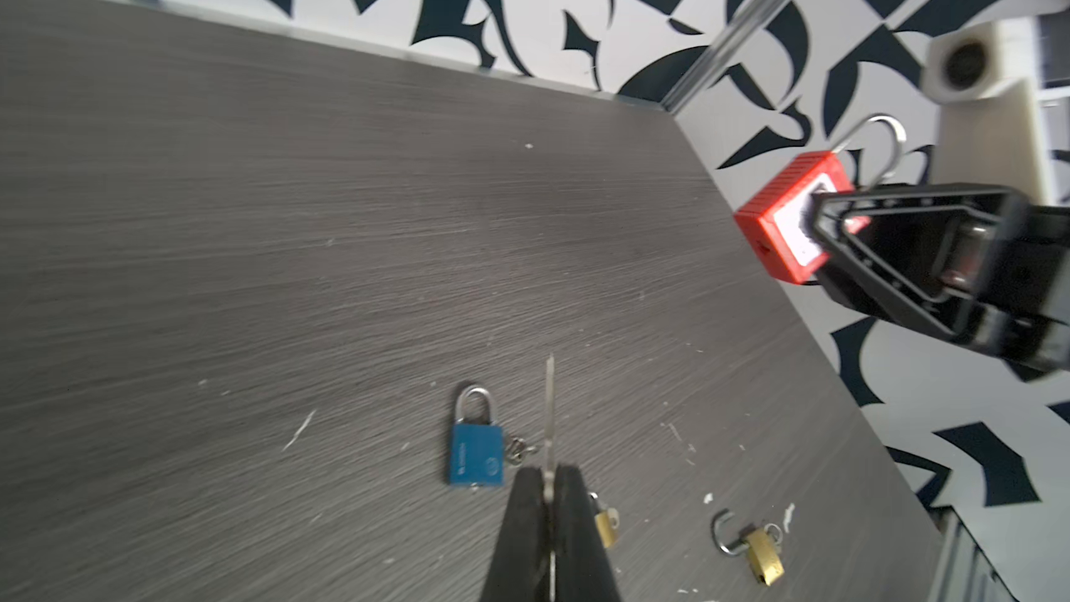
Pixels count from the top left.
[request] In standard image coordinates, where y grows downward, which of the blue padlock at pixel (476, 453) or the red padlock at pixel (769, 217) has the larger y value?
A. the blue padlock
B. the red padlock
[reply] A
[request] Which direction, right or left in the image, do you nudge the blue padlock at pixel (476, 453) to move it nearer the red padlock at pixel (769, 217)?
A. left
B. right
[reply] B
